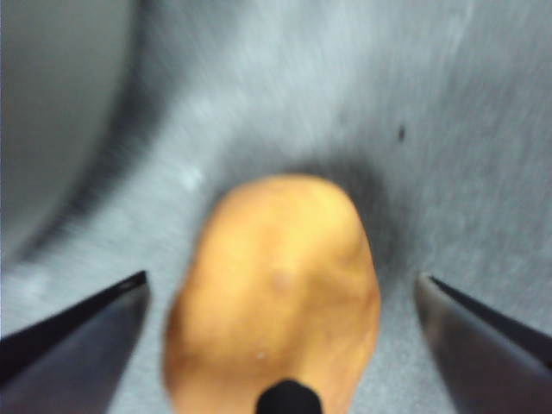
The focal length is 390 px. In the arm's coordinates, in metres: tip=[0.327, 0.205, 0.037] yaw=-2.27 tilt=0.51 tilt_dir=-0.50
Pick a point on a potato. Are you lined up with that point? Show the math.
Potato: at (277, 292)
Going straight down, the gripper lands at: (282, 280)
Gap right in the image ≈ 0.002 m
Gap up in the image ≈ -0.001 m
Image right, in the arm's axes = (cos(yaw), sin(yaw)) = (cos(-2.27), sin(-2.27)) = (-0.644, -0.765)
Image up, in the arm's axes = (-sin(yaw), cos(yaw)) = (0.765, -0.644)
Move = gap right × image right + gap up × image up = 0.002 × (-0.644, -0.765) + (-0.001) × (0.765, -0.644) = (-0.002, -0.001) m
Target = tip + move = (0.327, 0.205) + (-0.002, -0.001) = (0.325, 0.204) m
Distance to move = √((-0.002)² + (-0.001)²) = 0.002 m
Lined up (within 0.02 m)? 0.002 < 0.02, so yes
